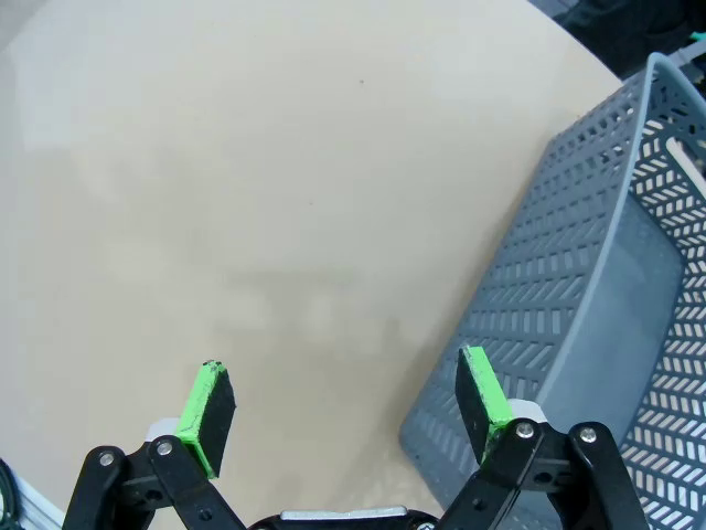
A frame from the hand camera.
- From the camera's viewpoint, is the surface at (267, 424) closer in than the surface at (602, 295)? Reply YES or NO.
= YES
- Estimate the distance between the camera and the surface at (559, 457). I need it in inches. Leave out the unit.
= 3.3
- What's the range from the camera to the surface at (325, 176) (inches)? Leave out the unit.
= 10.0
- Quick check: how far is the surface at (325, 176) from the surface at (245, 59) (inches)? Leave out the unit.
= 4.2
